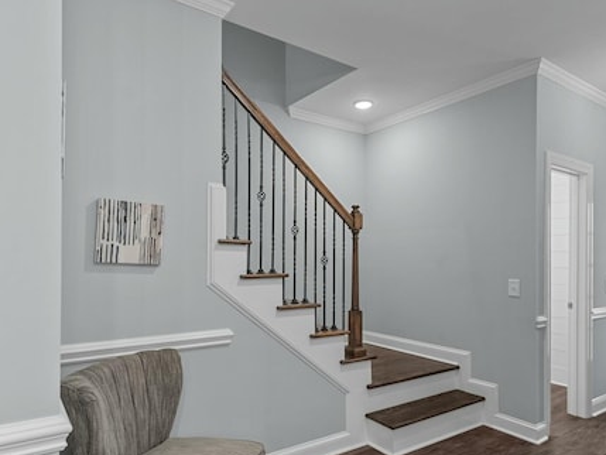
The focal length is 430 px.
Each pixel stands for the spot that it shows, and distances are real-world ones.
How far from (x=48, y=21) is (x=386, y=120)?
3.64 m

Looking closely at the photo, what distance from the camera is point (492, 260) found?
337 centimetres

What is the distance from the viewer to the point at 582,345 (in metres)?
3.55

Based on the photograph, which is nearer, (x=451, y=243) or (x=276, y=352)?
(x=276, y=352)

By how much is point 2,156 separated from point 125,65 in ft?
4.01

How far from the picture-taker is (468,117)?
3632mm

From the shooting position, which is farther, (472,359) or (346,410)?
(472,359)

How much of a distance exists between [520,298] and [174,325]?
248 cm

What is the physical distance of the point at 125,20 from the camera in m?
2.18

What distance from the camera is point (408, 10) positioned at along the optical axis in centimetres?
253

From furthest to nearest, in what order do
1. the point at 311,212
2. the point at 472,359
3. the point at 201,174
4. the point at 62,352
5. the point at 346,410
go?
the point at 311,212
the point at 472,359
the point at 346,410
the point at 201,174
the point at 62,352

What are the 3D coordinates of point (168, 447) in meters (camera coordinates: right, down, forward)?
(-0.61, 0.99, 1.89)

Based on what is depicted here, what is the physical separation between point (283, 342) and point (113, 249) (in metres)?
1.13

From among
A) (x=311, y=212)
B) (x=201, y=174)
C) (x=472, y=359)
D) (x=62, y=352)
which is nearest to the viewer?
(x=62, y=352)

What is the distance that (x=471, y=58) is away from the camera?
10.2 ft

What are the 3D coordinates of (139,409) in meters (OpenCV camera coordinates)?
(-0.72, 0.80, 1.84)

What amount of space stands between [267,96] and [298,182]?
86cm

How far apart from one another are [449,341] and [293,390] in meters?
1.71

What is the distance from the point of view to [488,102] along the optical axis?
3481 millimetres

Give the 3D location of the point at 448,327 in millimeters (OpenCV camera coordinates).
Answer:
(1272, 876, 3694)

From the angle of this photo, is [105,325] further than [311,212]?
No

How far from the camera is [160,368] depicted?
77.6 inches

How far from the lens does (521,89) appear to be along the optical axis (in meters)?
3.25
